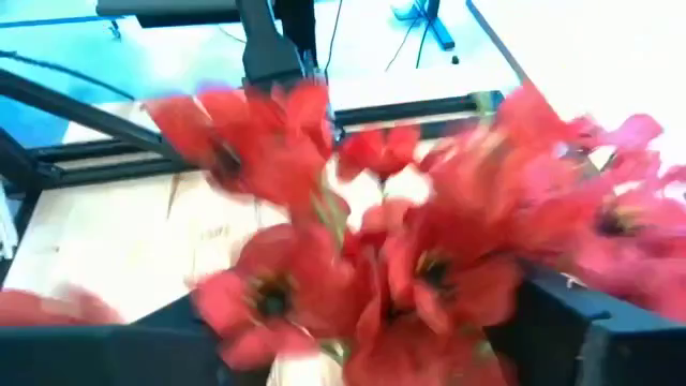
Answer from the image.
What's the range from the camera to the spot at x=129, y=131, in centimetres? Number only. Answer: 44.7
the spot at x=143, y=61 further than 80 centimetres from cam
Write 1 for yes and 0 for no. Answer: 1
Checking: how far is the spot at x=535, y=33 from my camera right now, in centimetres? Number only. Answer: 76.8
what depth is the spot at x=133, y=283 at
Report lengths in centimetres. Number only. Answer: 42.0
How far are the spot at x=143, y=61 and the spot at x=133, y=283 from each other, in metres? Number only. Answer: 2.035
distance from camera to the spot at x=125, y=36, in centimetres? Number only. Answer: 215.4
